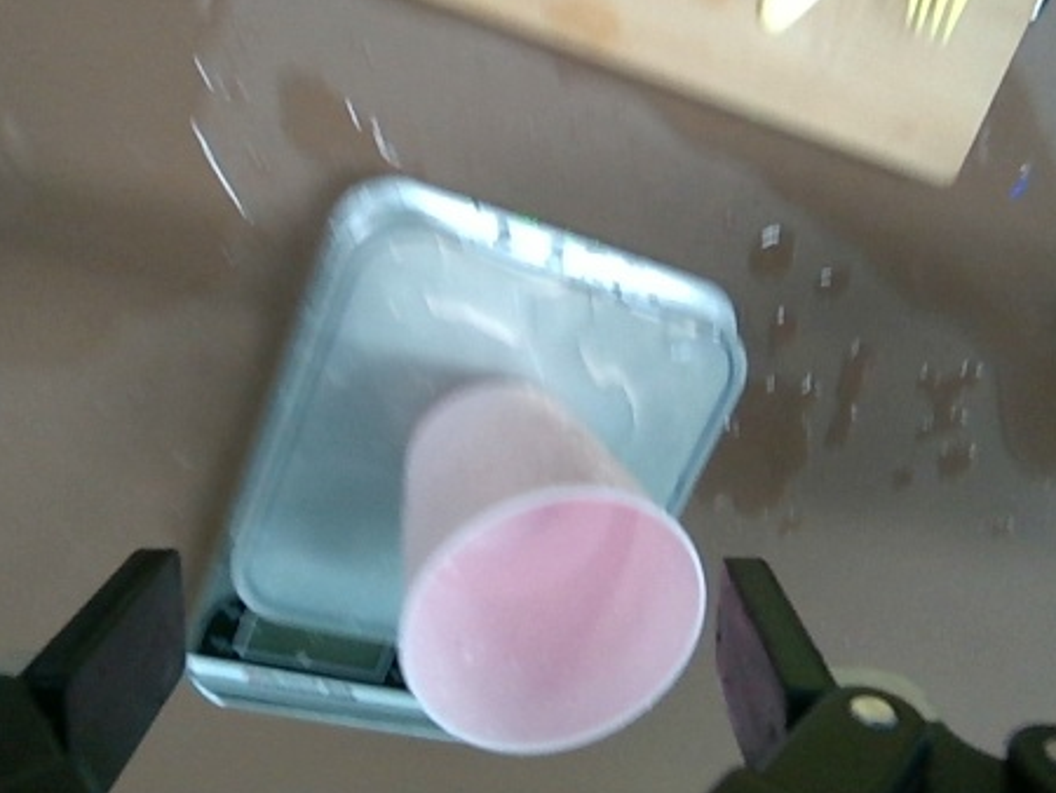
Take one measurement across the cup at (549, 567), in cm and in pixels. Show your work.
Actual span ≈ 7.5 cm
Endpoints: (406, 563), (702, 573)
Span in the image = sqrt((702 - 406)^2 + (573 - 563)^2) = 296 px
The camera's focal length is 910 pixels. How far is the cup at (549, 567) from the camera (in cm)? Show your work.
Distance from the camera = focal length * actual span / span in the image = 910 * 7.5 / 296 = 23.1 cm
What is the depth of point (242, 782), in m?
0.366
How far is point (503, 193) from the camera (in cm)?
31.0
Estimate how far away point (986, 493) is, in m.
0.397
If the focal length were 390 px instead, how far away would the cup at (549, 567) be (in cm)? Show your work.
Distance from the camera = focal length * actual span / span in the image = 390 * 7.5 / 296 = 9.9 cm
